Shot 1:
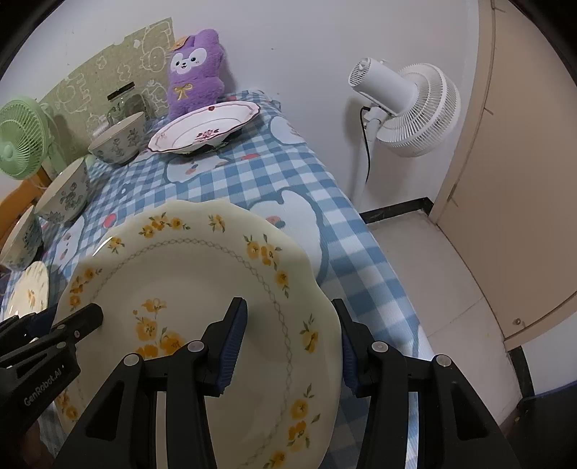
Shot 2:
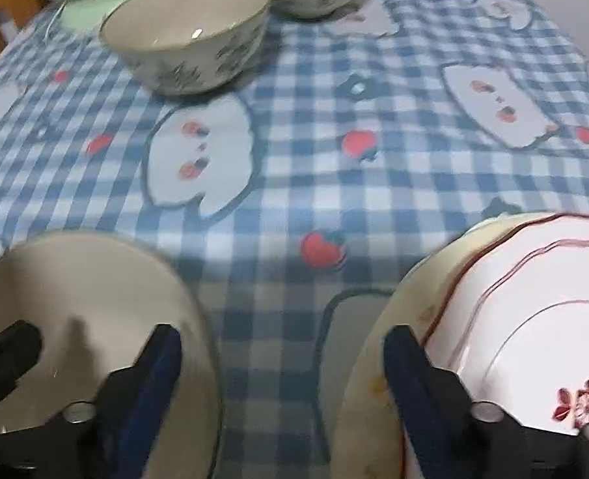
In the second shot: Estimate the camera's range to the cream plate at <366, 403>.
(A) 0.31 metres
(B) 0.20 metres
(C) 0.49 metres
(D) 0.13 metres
(D)
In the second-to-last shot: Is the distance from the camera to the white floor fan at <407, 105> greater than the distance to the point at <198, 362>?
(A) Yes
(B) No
(A)
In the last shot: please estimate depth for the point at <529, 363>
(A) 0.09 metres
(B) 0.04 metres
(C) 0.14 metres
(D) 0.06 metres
(C)
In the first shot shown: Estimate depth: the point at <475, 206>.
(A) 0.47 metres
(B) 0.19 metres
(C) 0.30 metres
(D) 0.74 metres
(D)
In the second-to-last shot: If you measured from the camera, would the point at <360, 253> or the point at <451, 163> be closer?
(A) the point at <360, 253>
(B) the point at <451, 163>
(A)
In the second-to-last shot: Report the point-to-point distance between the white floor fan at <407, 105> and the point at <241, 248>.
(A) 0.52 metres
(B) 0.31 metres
(A)
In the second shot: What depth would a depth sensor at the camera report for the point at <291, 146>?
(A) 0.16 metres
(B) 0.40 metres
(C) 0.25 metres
(C)
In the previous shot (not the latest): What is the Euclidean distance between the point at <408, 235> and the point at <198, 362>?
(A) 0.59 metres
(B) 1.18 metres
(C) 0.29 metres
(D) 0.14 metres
(B)
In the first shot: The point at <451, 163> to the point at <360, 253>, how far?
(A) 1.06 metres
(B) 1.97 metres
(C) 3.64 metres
(A)
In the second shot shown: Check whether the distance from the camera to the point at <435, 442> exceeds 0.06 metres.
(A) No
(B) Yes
(B)
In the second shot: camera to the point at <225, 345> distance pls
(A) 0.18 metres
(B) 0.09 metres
(A)
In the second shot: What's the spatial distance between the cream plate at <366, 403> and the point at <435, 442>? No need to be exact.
0.05 metres
